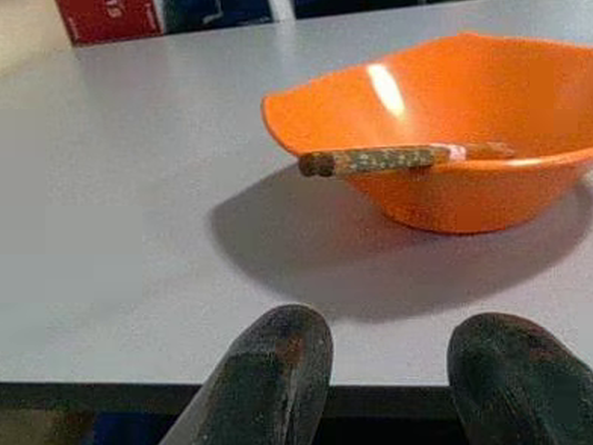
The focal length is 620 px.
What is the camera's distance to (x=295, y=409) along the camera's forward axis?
0.073m

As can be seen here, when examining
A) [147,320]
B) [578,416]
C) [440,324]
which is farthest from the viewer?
[147,320]

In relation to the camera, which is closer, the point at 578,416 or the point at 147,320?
the point at 578,416

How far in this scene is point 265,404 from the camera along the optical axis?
0.067 m

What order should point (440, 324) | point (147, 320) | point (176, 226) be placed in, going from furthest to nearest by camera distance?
point (176, 226)
point (147, 320)
point (440, 324)

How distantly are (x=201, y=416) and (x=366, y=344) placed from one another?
17.3 cm

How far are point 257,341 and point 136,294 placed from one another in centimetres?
22.7

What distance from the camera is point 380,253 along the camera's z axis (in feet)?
0.951

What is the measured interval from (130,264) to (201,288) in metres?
0.054

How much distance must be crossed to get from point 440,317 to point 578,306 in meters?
0.054

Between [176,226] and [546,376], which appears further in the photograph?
[176,226]

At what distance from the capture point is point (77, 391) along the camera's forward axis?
0.246m

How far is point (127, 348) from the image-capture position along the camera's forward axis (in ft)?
0.849

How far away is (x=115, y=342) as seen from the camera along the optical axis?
0.865ft

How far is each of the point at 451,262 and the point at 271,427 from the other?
22.2 cm

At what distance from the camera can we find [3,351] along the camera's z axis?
0.273m

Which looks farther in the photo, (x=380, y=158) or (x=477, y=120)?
(x=477, y=120)

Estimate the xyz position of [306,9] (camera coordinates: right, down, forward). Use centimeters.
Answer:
(1.6, -29.5, 87.8)

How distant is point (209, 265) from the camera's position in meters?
0.308

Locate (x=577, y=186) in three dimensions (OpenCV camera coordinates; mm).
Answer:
(149, -19, 315)

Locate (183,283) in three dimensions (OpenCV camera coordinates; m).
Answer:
(-0.054, 0.030, 0.298)

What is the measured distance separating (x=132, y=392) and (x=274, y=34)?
0.641m

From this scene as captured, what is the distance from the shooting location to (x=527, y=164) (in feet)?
0.723
